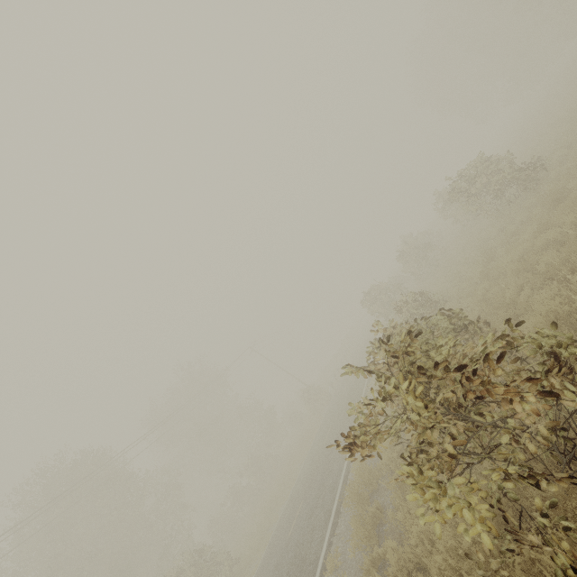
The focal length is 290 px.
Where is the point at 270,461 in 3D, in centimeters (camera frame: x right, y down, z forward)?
(-182, 1705, 2848)

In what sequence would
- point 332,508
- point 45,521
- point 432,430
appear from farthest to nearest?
point 45,521, point 332,508, point 432,430

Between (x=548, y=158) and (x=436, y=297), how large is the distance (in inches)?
313

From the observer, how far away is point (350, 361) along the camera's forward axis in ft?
109

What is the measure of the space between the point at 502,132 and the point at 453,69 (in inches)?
606

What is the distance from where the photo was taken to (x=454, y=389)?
12.3 ft

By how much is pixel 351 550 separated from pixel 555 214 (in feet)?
37.2

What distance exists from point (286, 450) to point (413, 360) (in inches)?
1326

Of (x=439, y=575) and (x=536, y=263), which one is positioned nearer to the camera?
(x=439, y=575)

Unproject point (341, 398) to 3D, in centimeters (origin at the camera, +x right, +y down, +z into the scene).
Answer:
(407, 852, 2227)

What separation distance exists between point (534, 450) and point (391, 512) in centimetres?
520

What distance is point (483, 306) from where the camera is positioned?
8.91 metres

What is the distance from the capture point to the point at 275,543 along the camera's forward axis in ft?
43.7

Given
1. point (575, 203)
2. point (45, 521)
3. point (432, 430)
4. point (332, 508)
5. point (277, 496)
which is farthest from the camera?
point (45, 521)

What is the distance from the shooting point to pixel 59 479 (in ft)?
73.6

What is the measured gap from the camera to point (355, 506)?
834 centimetres

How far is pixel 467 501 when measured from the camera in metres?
2.99

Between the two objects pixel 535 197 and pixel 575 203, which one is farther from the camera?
pixel 535 197

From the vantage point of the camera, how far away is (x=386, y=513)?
728 centimetres
